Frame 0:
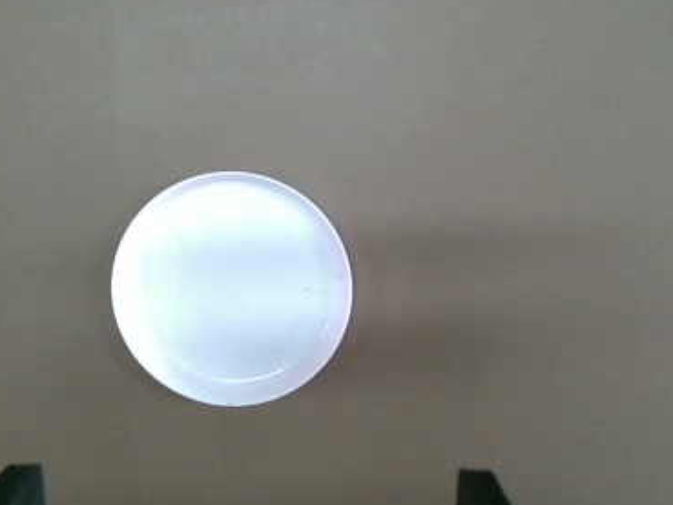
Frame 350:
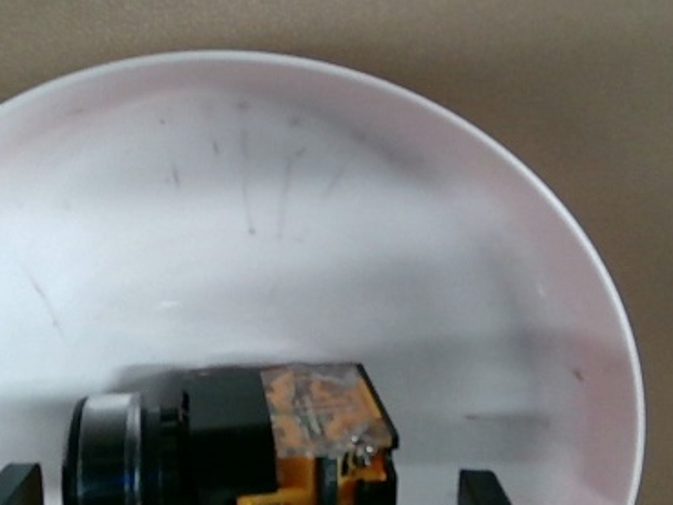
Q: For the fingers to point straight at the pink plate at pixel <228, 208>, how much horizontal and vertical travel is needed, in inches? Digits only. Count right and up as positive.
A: [-0.2, 2.5]
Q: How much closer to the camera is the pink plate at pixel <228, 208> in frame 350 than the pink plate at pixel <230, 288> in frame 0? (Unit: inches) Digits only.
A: 15.7
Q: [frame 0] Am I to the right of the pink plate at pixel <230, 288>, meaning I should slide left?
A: yes
